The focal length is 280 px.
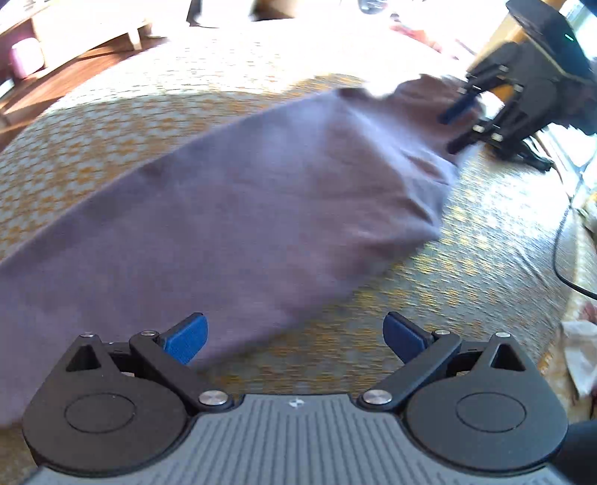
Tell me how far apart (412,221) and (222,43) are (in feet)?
1.131

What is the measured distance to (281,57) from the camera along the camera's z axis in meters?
0.311

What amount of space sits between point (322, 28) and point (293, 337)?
0.499m

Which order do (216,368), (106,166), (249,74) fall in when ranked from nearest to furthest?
(216,368) < (106,166) < (249,74)

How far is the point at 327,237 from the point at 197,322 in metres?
0.123

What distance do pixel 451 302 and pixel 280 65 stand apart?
0.335m

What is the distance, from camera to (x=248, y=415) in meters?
0.055

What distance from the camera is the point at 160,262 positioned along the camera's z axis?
0.173 metres

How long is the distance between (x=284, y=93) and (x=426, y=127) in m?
0.186

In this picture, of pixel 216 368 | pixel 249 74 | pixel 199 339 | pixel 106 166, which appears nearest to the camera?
pixel 199 339

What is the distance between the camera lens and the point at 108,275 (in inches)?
6.39

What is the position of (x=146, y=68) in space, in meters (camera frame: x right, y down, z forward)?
(-0.194, -0.226, 0.263)

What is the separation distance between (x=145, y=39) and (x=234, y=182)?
161.8cm

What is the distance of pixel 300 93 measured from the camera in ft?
0.928

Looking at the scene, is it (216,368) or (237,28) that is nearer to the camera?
(216,368)

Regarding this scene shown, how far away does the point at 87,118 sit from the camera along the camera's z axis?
220 mm

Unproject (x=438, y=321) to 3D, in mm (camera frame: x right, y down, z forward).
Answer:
(123, 68, 214)

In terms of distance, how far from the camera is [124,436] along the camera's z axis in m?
0.042

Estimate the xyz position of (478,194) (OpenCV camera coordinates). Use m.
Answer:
(0.229, -0.062, 0.292)

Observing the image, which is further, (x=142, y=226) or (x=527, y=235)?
(x=527, y=235)

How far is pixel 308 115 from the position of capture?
26.3cm

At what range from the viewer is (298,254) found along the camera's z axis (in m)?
0.198

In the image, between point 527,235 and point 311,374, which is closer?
point 311,374
